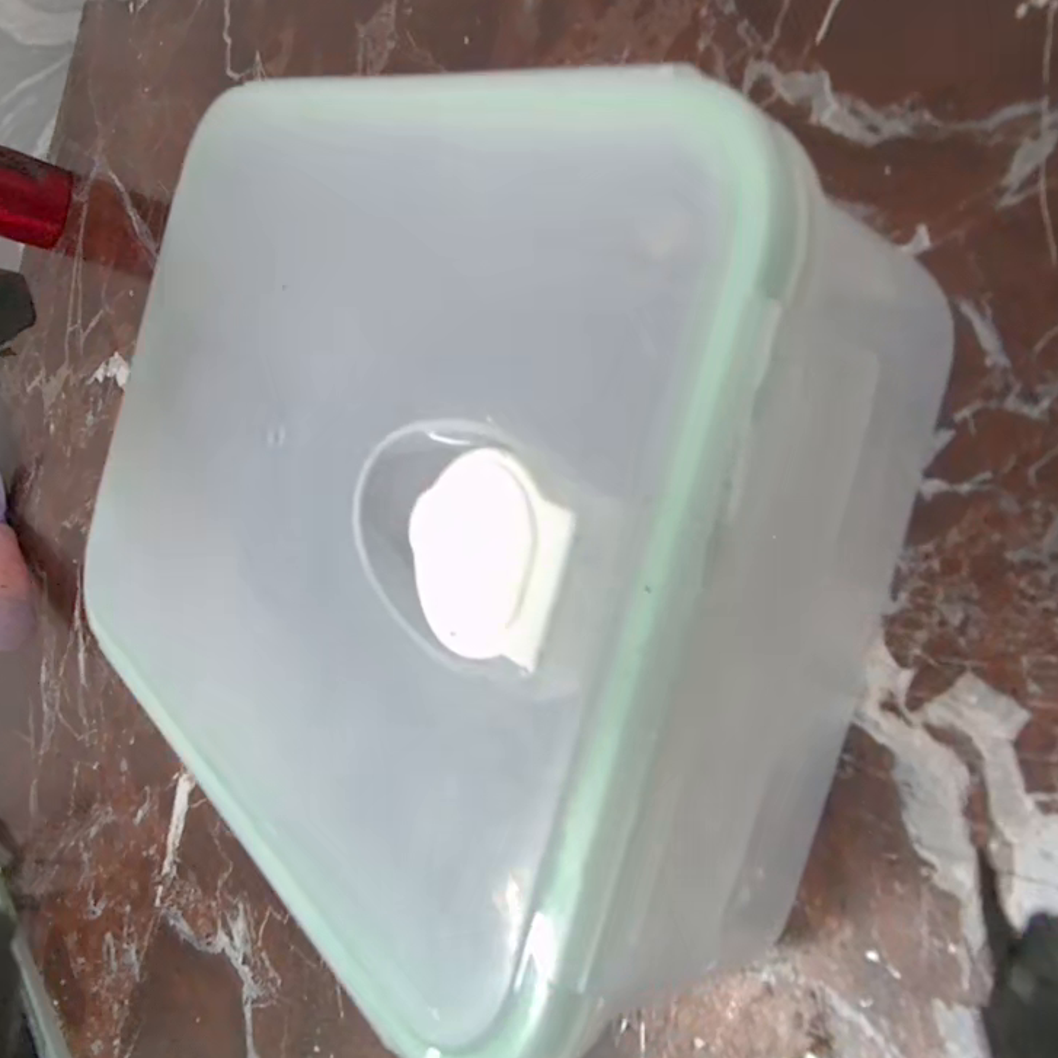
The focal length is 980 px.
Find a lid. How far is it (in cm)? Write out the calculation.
Position in the image: (469, 271)
Edge pixels: (288, 903), (532, 72)
Apparent size = √((532 − 288)² + (903 − 72)²) = 866 px
Real size ≈ 13.7 cm
Distance = focal length × real size ÷ apparent size = 980 × 13.7 ÷ 866 = 15.5 cm
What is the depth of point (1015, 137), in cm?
17.4
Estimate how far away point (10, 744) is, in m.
0.500
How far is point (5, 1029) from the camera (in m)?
0.092
